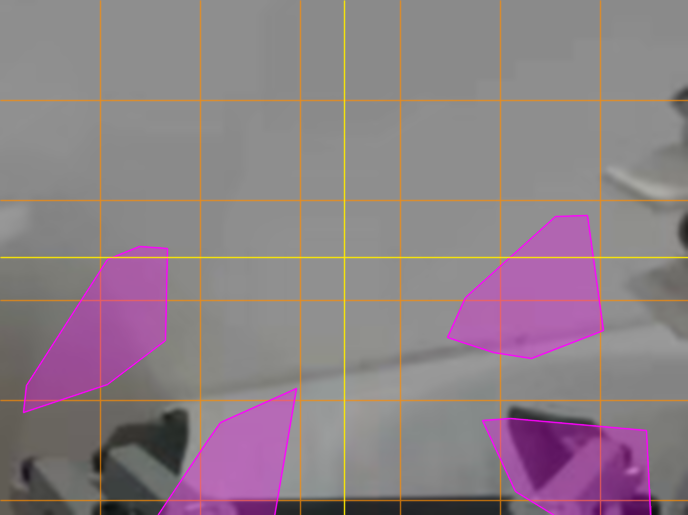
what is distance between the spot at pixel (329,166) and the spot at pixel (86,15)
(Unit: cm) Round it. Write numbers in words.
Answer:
twenty-four centimetres
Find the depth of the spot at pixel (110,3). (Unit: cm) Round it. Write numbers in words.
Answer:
sixty-six centimetres
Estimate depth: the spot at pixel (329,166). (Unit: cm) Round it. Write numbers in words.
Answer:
sixty-nine centimetres
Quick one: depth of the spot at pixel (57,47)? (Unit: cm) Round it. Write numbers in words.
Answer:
sixty-seven centimetres
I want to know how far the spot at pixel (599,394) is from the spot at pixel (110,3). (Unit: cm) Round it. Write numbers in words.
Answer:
fifty centimetres
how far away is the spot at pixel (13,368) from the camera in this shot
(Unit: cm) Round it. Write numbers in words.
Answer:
seventy-five centimetres
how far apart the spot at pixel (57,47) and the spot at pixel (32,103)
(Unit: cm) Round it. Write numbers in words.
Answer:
five centimetres
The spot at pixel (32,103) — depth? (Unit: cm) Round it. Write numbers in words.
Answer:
sixty-eight centimetres
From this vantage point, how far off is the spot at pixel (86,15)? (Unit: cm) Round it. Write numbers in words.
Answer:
sixty-six centimetres
